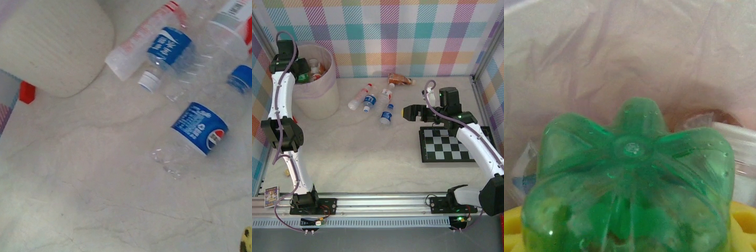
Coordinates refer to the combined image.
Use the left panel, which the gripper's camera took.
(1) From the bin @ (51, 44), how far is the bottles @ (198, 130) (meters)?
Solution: 0.295 m or so.
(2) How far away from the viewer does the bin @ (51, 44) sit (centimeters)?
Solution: 43.0 cm from the camera.
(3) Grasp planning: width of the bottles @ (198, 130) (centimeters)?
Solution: Around 5.5 cm across.
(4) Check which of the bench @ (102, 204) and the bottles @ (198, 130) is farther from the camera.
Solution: It would be the bench.
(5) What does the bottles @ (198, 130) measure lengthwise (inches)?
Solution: 6.2 in or so.
